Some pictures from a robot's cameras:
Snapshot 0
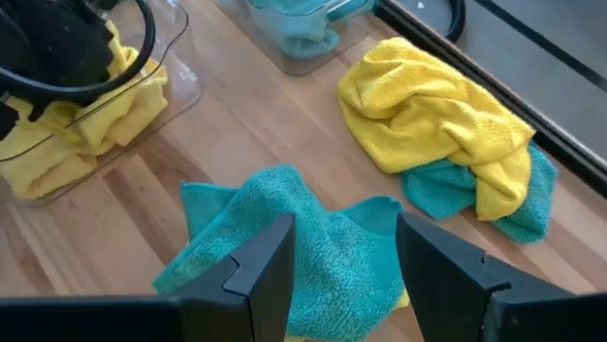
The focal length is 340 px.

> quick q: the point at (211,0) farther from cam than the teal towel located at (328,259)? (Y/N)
Y.
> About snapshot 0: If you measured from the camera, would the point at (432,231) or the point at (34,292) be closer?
That's the point at (432,231).
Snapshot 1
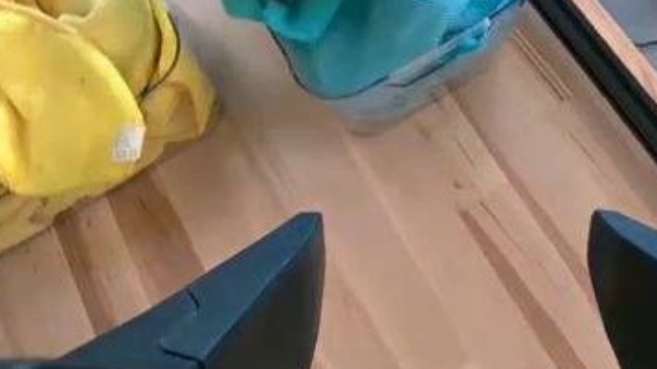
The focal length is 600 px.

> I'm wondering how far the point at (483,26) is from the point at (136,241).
That's roughly 29.9 centimetres.
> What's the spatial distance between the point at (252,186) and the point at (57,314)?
It comes to 16.7 centimetres.
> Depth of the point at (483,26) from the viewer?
Close to 36.0 centimetres.
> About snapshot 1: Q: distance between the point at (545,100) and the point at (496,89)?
Approximately 3.8 centimetres.
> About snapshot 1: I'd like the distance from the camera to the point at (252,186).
Somewhere near 46.4 centimetres.
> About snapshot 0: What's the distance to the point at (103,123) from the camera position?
The point at (103,123) sits about 34.8 centimetres away.
